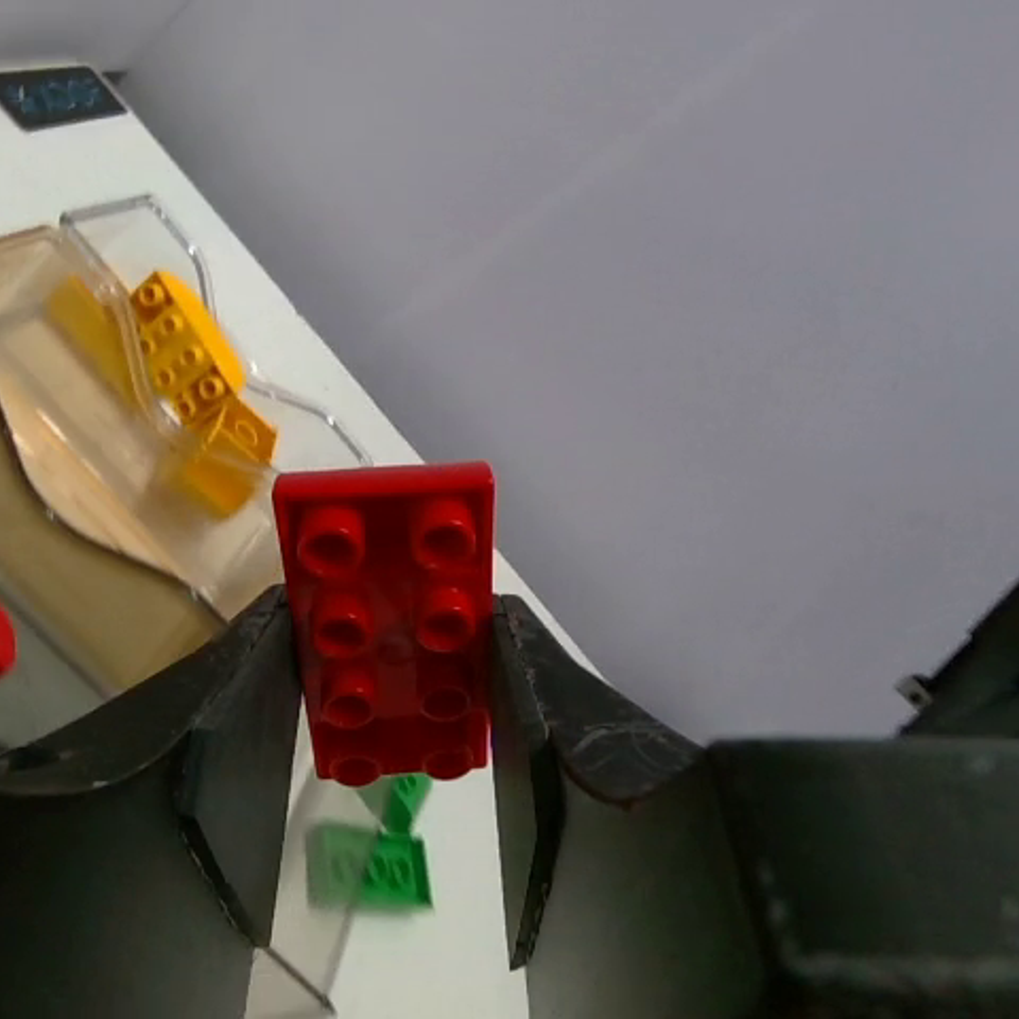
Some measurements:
<question>In a depth visualization where nearer surfaces are drawn brighter, which would appear darker, the green lego at (344, 850) or the red lego at (387, 546)? Return JSON.</question>
<answer>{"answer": "the green lego"}</answer>
<question>For a loop over y counting up from 0 in top-left-origin pixel coordinates, which is reached first, the green lego at (344, 850) or the red lego at (387, 546)? Return JSON.</question>
<answer>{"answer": "the red lego"}</answer>
